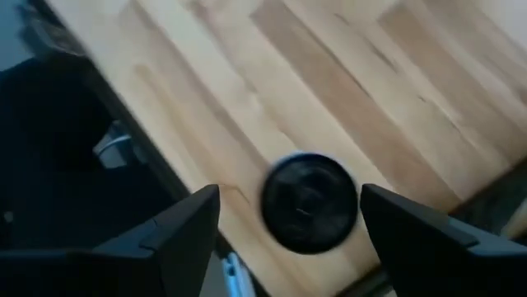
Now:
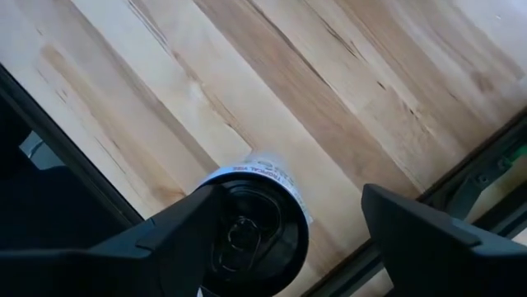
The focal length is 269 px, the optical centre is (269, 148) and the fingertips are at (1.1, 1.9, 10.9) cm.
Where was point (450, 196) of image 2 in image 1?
[491, 203]
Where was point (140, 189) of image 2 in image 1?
[202, 183]
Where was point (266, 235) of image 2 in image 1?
[323, 206]
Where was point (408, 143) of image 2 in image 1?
[448, 151]
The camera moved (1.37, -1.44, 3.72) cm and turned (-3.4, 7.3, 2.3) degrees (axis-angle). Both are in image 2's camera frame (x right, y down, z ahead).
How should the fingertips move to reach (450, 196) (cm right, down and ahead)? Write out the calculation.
Same point in image 1: (491, 203)
Lens distortion: small
Corrected for the turn = (491, 203) rotated by (3.4, -7.3, -2.3) degrees = (438, 175)
Shift in y = 175 − 196 = -21 px
Pixels from centre = 175 − 148 = 27 px
Depth = (focal length × move down − pixels from centre × move ahead) / shift = (269 × (-1.44) − 27 × 3.72) / (-21) = (-387.36 − 100.44) / (-21) = -487.8 / (-21) = 23.2 cm
Right of the camera ≈ 15.8 cm
Down from the camera ≈ 4.2 cm
From the fingertips = (right, down, depth) − fingertips = (15.8, 4.2, 23.2) − (1.1, 1.9, 10.9) = (14.7, 2.3, 12.3) cm
Is that point where the fingertips would close? no
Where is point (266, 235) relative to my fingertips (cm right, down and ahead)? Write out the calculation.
Same point in image 1: (323, 206)
Lens distortion: small
Corrected for the turn = (323, 206) rotated by (3.4, -7.3, -2.3) degrees = (290, 187)
Shift in y = 187 − 235 = -48 px
Pixels from centre = 187 − 148 = 39 px
Depth = (focal length × move down − pixels from centre × move ahead) / shift = (269 × (-1.44) − 39 × 3.72) / (-48) = (-387.36 − 145.08) / (-48) = -532.44 / (-48) = 11.1 cm
Right of the camera = (x − centre x) × depth / focal length = (266 − 269) × 11.1 / 269 = -0.1 cm
Down from the camera = (y − centre y) × depth / focal length = (235 − 148) × 11.1 / 269 = 3.6 cm
From the fingertips = (right, down, depth) − fingertips = (-0.1, 3.6, 11.1) − (1.1, 1.9, 10.9) = (-1.2, 1.7, 0.2) cm
Is that point where the fingertips would close? maybe
